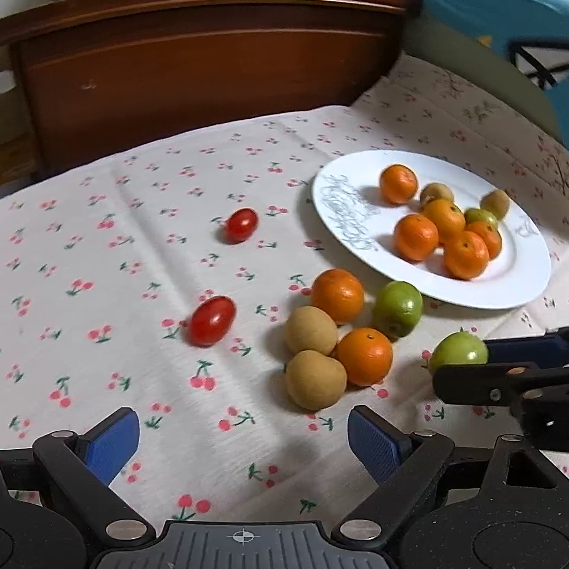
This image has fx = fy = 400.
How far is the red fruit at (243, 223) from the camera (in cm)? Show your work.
True span ≈ 2.8 cm
Edge pixels: (228, 239), (255, 211)
Span in the image = sqrt((255 - 228)^2 + (239 - 211)^2) = 39 px
Depth = focal length * true span / span in the image = 400 * 2.8 / 39 = 28.7 cm
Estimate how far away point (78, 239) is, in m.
0.274
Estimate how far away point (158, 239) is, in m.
0.273
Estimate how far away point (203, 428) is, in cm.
18.3
